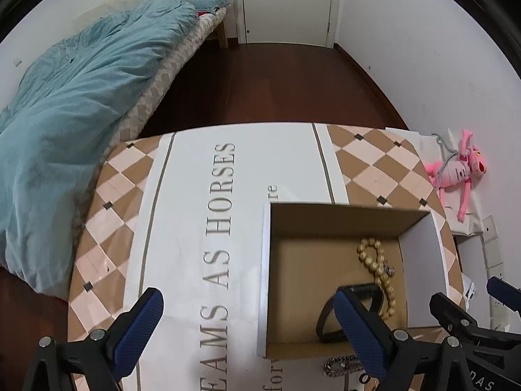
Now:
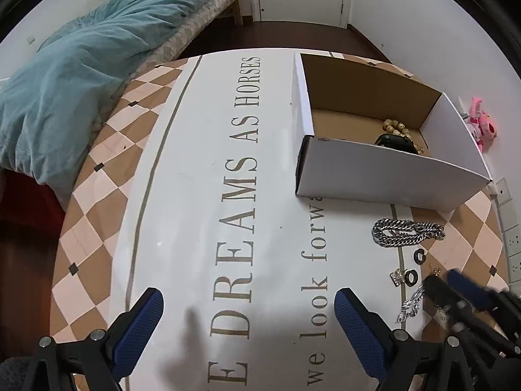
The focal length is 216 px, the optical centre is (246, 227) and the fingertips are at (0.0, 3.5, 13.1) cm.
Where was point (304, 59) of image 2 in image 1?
[272, 209]
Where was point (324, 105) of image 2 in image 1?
[294, 233]
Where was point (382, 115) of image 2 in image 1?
[358, 235]
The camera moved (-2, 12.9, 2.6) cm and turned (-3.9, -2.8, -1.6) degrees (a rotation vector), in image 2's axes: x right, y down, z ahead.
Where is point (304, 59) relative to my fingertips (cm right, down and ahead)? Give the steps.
Same point in image 1: (272, 209)
Lens distortion: too large to triangulate
Depth by eye ≈ 15.1 cm
Right of the camera ≈ 5.4 cm
Down from the camera ≈ -15.7 cm
Offset = (right, down, depth) - fingertips = (5.4, -15.7, 15.1) - (0.0, 3.5, 13.1) = (5.4, -19.2, 2.0) cm
Between the fingers? no
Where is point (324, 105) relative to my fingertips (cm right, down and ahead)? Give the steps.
Same point in image 1: (294, 233)
Lens distortion: too large to triangulate
Depth by eye ≈ 20.0 cm
Right of the camera ≈ 8.5 cm
Down from the camera ≈ -13.5 cm
Offset = (right, down, depth) - fingertips = (8.5, -13.5, 20.0) - (0.0, 3.5, 13.1) = (8.5, -17.0, 6.9) cm
Between the fingers? no
